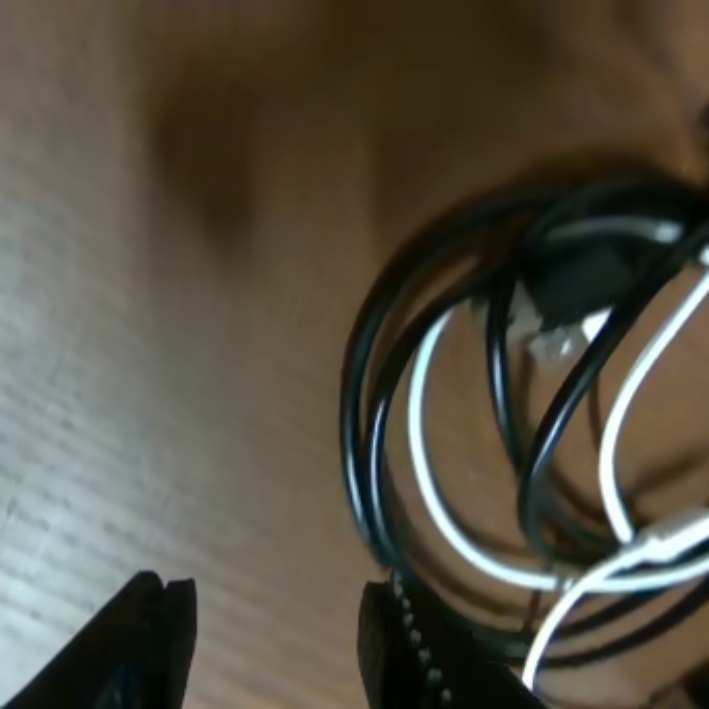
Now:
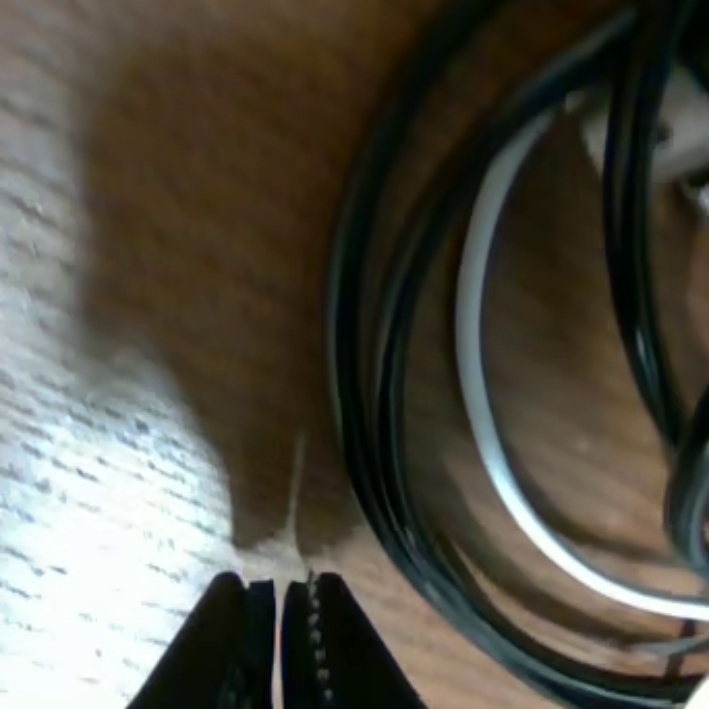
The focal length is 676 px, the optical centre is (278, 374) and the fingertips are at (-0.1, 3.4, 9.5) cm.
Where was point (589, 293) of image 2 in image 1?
[477, 391]
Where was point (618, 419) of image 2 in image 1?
[491, 460]
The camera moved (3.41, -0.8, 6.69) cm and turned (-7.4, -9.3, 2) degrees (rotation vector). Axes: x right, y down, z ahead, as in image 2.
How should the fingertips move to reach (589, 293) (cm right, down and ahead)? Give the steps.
Match in image 1: (477, 391)
Lens distortion: small
Corrected for the turn = (477, 391) rotated by (7.4, 9.3, -2) degrees = (604, 292)
Disparity in x = 604 − 589 = 15 px
Pixels from centre = 604 − 278 = 326 px
Depth = (focal length × move right − pixels from centre × move ahead) ÷ disparity = (676 × 3.41 − 326 × 6.69) ÷ 15 = (2305.16 − 2180.94) ÷ 15 = 124.22 ÷ 15 = 8.3 cm
Right of the camera = (x − centre x) × depth ÷ focal length = (589 − 278) × 8.3 ÷ 676 = 3.8 cm
Down from the camera = (y − centre y) × depth ÷ focal length = (293 − 374) × 8.3 ÷ 676 = -1.0 cm
From the fingertips = (right, down, depth) − fingertips = (3.8, -1.0, 8.3) − (-0.1, 3.4, 9.5) = (3.9, -4.4, -1.2) cm
Between the fingers? no
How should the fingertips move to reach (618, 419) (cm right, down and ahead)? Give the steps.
Match in image 1: (491, 460)
Lens distortion: small
Corrected for the turn = (491, 460) rotated by (7.4, 9.3, -2) degrees = (619, 365)
Disparity in y = 365 − 419 = -54 px
Pixels from centre = 365 − 374 = -9 px
Depth = (focal length × move down − pixels from centre × move ahead) ÷ disparity = (676 × (-0.8) − (-9) × 6.69) ÷ (-54) = (-540.8 − (-60.21)) ÷ (-54) = -480.59 ÷ (-54) = 8.9 cm
Right of the camera = (x − centre x) × depth ÷ focal length = (618 − 278) × 8.9 ÷ 676 = 4.5 cm
Down from the camera = (y − centre y) × depth ÷ focal length = (419 − 374) × 8.9 ÷ 676 = 0.6 cm
From the fingertips = (right, down, depth) − fingertips = (4.5, 0.6, 8.9) − (-0.1, 3.4, 9.5) = (4.6, -2.8, -0.6) cm
Between the fingers? no
